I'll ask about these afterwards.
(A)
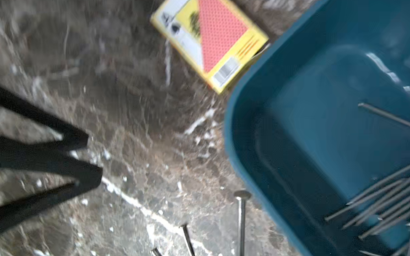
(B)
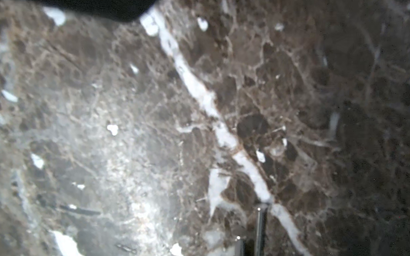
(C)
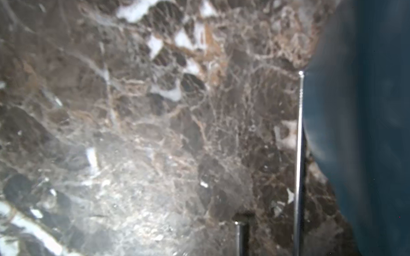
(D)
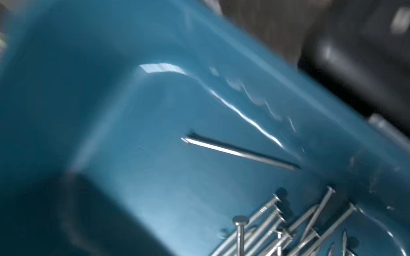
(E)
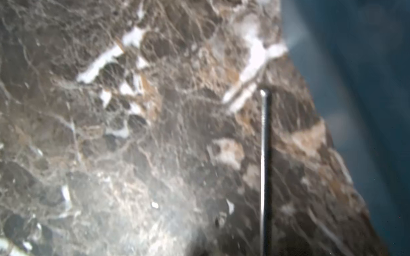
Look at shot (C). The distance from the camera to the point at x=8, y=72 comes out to 100 mm.
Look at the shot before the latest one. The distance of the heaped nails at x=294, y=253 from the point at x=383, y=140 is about 90 mm.
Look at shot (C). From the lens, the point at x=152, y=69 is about 92 mm away.
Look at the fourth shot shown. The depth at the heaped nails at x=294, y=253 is 126 mm.
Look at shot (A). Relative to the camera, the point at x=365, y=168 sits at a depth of 177 mm.
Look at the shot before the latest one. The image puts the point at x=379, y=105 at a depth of 74 mm.
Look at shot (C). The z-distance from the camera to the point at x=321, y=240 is 84 mm.
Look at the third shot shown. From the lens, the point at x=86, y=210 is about 98 mm away.
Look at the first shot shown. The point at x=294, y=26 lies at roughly 154 mm from the camera.
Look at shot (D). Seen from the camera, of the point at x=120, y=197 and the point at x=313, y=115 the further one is the point at x=120, y=197.
